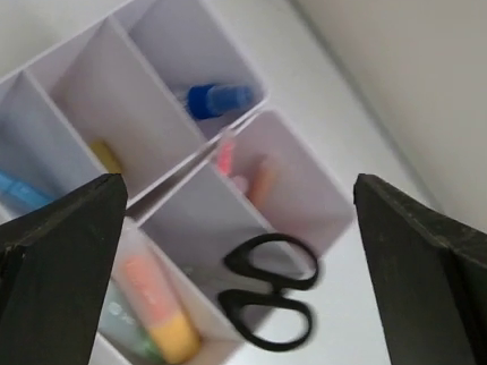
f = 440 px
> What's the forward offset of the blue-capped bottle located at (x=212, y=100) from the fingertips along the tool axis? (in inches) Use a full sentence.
The remaining forward travel before the fingers are even with the blue-capped bottle located at (x=212, y=100) is 4.4 in.
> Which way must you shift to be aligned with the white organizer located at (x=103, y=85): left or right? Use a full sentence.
For alignment with the white organizer located at (x=103, y=85), the direction of travel is left.
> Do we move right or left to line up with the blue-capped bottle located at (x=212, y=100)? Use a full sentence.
In this image, the blue-capped bottle located at (x=212, y=100) sits on the gripper's left.
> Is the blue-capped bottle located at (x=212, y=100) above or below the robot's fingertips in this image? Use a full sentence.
The blue-capped bottle located at (x=212, y=100) appears above the robot's fingertips in the image.
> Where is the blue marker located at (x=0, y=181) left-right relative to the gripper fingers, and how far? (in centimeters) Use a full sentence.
The lateral offset of the blue marker located at (x=0, y=181) from the gripper fingertips is 15.3 cm to the left.
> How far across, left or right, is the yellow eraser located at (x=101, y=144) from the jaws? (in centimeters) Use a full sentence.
I need to move sideways to line up with the yellow eraser located at (x=101, y=144), and the move is 10.8 cm to the left.
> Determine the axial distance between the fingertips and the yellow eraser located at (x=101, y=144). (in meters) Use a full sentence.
To be level with the yellow eraser located at (x=101, y=144), the gripper must still advance 0.118 m.
